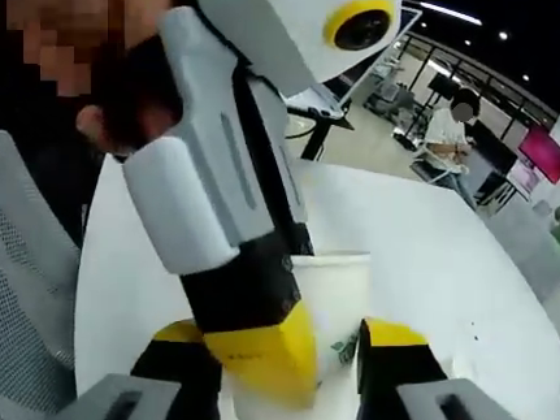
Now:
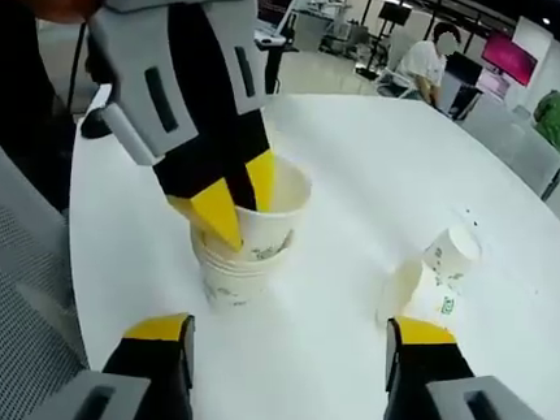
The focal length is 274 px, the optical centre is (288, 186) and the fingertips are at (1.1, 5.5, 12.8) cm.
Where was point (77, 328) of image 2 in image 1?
[70, 366]
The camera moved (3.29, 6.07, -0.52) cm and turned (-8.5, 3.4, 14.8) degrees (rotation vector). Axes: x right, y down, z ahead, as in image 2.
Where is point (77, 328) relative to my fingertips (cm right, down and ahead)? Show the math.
Match in image 1: (70, 366)
Lens distortion: too large to triangulate
Depth by eye: about 17.8 cm
Right of the camera: about -20.4 cm
Down from the camera: about 13.7 cm
From the fingertips = (right, down, depth) - fingertips = (-20.4, 13.7, 17.8) - (1.1, 5.5, 12.8) = (-21.5, 8.2, 5.0) cm
Between the fingers? no
